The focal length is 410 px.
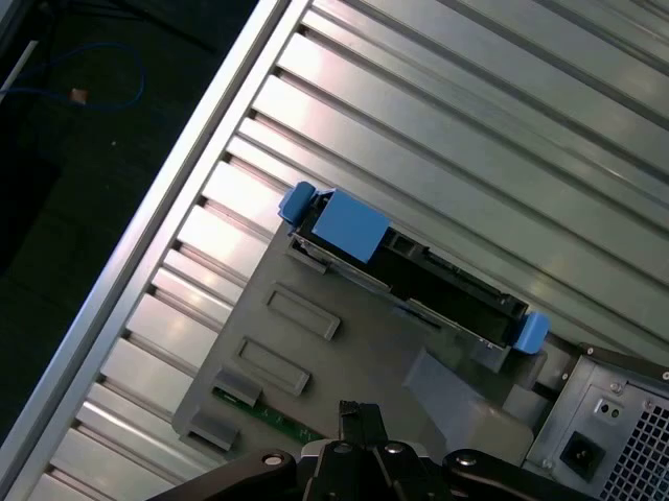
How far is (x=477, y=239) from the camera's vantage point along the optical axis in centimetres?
32.5

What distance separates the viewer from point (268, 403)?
30.9 centimetres

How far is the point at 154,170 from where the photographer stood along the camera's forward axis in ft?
3.776

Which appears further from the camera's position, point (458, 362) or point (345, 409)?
point (458, 362)

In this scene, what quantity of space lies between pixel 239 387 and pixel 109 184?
1.065 m

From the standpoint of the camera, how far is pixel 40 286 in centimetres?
114.6

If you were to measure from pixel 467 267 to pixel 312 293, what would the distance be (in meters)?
0.124

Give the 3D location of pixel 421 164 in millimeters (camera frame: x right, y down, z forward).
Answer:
(68, -72, 326)

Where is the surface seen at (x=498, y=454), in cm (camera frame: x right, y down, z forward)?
(7.1, 8.6, 17.7)

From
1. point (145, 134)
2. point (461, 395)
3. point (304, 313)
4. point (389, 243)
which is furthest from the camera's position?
point (145, 134)

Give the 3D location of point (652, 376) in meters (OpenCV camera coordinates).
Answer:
(0.192, 0.073, 0.246)

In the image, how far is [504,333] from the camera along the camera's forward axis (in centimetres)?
16.8

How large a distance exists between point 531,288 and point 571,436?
0.111 metres

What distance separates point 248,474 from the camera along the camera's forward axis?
0.098 m

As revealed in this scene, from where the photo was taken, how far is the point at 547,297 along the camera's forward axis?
1.065 ft

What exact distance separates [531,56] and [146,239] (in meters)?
0.339

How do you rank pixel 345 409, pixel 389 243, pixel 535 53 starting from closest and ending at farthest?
pixel 345 409 → pixel 389 243 → pixel 535 53

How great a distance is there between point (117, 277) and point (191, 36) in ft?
3.551

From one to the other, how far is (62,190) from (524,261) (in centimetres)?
124.3

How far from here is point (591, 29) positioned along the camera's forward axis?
0.329 m

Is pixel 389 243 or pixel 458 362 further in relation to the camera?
pixel 458 362

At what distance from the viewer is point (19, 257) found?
3.751 feet
